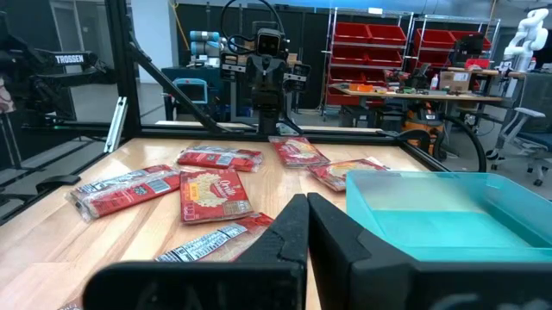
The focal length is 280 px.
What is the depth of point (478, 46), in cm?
352.5
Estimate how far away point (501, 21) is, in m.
4.091
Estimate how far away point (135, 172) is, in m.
0.502
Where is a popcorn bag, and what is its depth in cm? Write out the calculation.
Location: (213, 196)
Edges: (181, 198), (245, 193)
Apparent size = sqrt((245 - 181)^2 + (198 - 193)^2) = 64 px
Real size ≈ 9.8 cm
Distance = focal length * real size / apparent size = 280 * 9.8 / 64 = 42.9 cm
